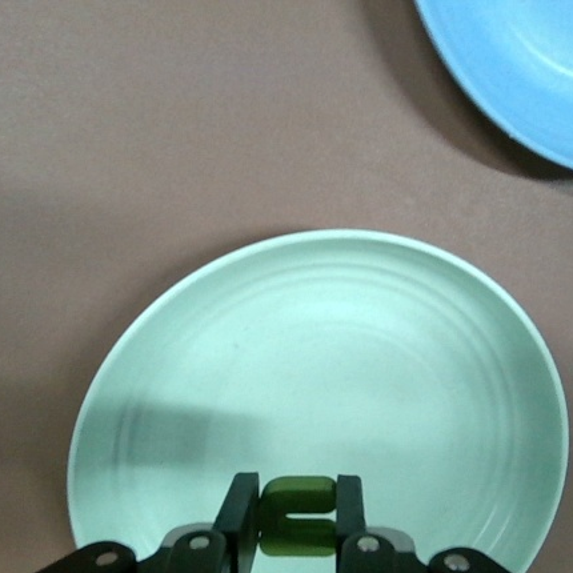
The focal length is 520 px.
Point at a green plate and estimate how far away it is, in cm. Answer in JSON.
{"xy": [365, 353], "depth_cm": 21.8}
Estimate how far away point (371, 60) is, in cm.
19.9
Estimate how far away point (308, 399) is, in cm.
21.8
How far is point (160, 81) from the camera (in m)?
0.187
